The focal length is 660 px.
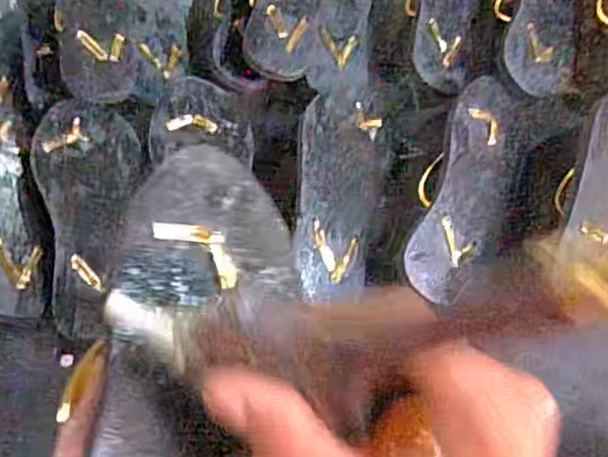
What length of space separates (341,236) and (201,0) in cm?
35.7

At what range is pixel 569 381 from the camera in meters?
0.56

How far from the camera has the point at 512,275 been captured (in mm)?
581

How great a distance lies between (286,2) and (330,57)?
0.253 ft

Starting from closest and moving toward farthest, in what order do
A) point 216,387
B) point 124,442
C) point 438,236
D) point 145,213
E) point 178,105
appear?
1. point 216,387
2. point 124,442
3. point 145,213
4. point 438,236
5. point 178,105

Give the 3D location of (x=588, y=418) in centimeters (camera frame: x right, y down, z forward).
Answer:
(24.3, 16.2, 54.3)

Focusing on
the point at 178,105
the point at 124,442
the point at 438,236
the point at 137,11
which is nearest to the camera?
the point at 124,442

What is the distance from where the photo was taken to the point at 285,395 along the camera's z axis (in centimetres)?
22.3

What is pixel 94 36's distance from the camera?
734mm

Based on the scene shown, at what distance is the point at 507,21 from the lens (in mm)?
710

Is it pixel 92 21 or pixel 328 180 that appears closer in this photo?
pixel 328 180

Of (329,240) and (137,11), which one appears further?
(137,11)

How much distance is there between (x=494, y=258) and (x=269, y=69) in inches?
12.06

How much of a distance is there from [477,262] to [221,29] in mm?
384

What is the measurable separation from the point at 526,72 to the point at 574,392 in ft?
1.07

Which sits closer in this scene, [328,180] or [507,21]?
[328,180]

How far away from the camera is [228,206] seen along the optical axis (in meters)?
0.33

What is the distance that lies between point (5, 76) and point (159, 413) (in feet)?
2.06

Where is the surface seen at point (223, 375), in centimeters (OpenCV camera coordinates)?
(-2.7, 5.0, 22.4)

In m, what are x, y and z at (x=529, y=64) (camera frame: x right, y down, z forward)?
(0.236, -0.171, 0.684)

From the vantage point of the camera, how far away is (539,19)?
2.326ft

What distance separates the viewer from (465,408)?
0.20 meters

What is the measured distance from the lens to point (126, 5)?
76.4cm
